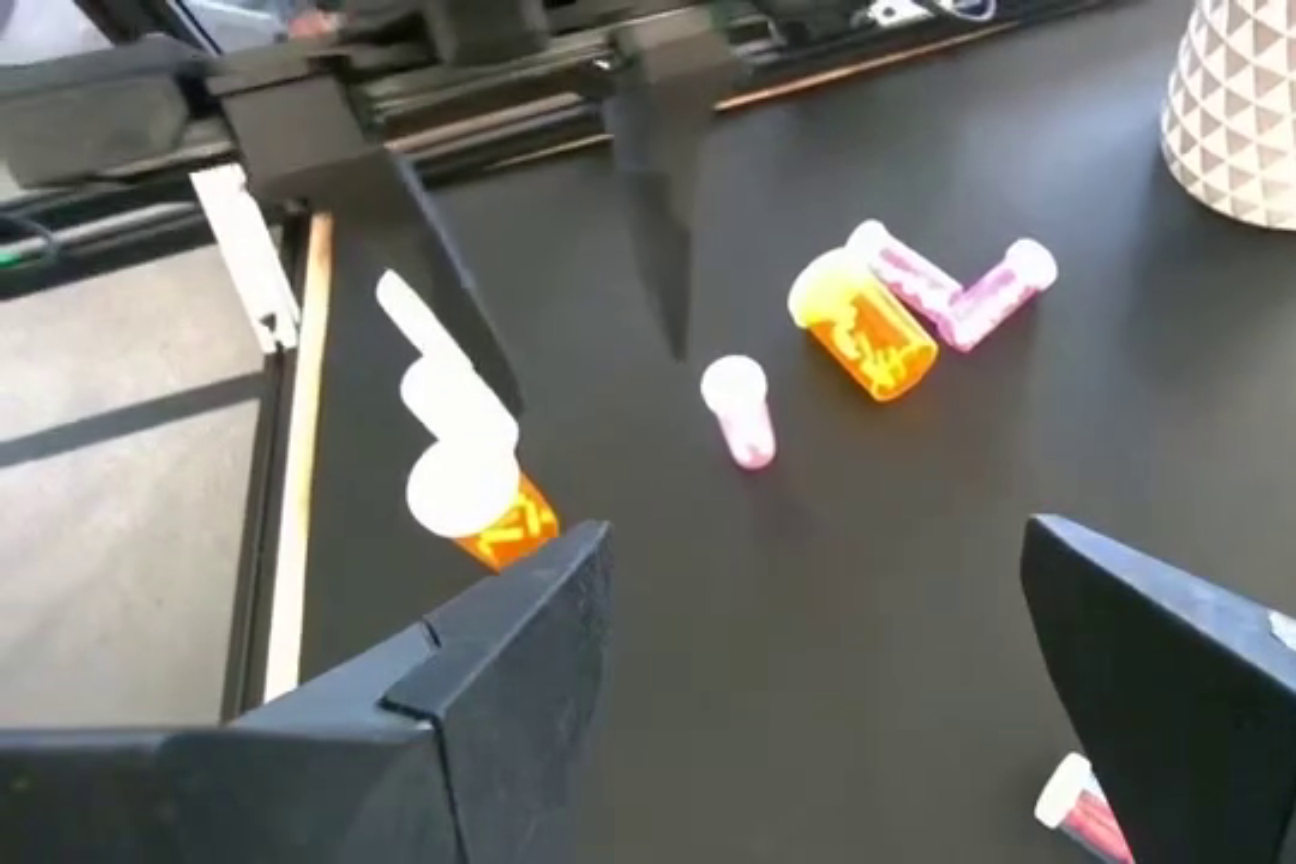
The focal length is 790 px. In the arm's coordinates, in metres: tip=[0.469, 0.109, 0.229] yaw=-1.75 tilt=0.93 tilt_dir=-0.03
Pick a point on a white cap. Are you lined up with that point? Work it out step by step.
White cap: at (462, 488)
Where the gripper would land if lowered vertically: (898, 787)
Offset right in the picture ≈ -0.165 m
Offset up in the picture ≈ 0.106 m
Picture right, in the arm's axes = (cos(yaw), sin(yaw)) = (cos(-1.75), sin(-1.75)) = (-0.178, -0.984)
Picture up, in the arm's axes = (-sin(yaw), cos(yaw)) = (0.984, -0.178)
Move = offset right × picture right + offset up × picture up = -0.165 × (-0.178, -0.984) + 0.106 × (0.984, -0.178) = (0.134, 0.143) m
Goal = tip + move = (0.469, 0.109) + (0.134, 0.143) = (0.603, 0.252) m
Distance to move = √(0.134² + 0.143²) = 0.196 m
Lined up (within 0.02 m)? 0.196 ≥ 0.02, so no
